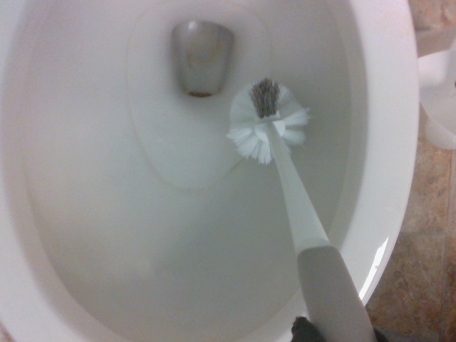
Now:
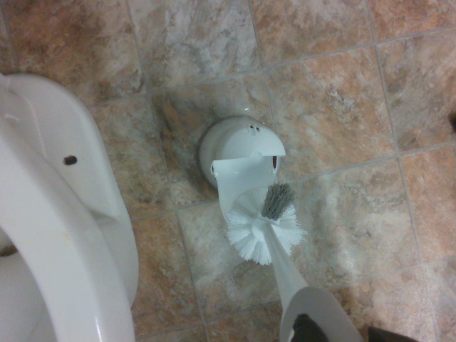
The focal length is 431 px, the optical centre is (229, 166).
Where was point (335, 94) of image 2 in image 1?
out of view
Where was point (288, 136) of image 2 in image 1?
out of view
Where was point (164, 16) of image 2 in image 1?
out of view
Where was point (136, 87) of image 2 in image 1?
out of view
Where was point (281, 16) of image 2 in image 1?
out of view
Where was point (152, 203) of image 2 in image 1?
hidden
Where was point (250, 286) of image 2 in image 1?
hidden
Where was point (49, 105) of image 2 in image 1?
out of view
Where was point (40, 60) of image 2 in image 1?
out of view
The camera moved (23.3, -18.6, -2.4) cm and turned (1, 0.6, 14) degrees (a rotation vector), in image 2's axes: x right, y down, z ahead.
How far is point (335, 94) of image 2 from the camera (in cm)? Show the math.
In image 1: out of view, so can't triangulate
Depth ≈ 74.7 cm
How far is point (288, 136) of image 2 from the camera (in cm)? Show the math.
In image 1: out of view, so can't triangulate
Depth ≈ 74.2 cm
